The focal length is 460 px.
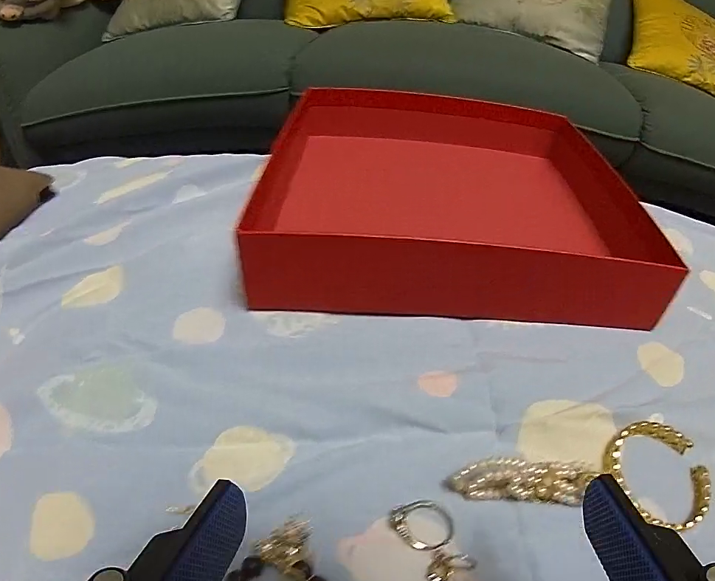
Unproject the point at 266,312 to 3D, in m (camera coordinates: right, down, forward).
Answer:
(-0.048, 0.011, 0.239)

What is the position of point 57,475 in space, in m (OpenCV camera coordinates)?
(-0.139, 0.075, 0.162)

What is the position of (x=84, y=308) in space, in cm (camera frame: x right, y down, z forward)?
(-16.4, 0.5, 24.0)

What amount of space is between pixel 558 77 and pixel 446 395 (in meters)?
0.84

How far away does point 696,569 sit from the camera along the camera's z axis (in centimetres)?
5.6

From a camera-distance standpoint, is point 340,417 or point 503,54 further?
point 503,54

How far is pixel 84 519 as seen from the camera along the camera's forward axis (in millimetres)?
148

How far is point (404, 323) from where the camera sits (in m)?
0.23

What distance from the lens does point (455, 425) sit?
0.19 m

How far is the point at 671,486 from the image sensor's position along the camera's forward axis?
16.0 cm

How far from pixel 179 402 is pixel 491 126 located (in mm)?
351

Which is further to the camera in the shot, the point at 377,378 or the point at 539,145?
the point at 539,145

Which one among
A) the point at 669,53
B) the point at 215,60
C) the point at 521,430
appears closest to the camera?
the point at 521,430

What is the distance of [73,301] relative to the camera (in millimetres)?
245

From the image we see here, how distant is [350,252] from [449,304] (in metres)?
0.06

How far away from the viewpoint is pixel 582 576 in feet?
0.44

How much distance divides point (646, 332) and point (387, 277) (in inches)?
6.36

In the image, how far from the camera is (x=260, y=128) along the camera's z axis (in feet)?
2.94

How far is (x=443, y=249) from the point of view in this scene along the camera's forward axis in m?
0.21

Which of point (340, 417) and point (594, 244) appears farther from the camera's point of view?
point (594, 244)

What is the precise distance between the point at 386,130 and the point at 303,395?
0.946 feet

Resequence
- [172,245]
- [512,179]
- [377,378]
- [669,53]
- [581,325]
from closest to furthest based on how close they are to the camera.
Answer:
[377,378] < [581,325] < [172,245] < [512,179] < [669,53]

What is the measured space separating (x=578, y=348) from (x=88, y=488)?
0.25m
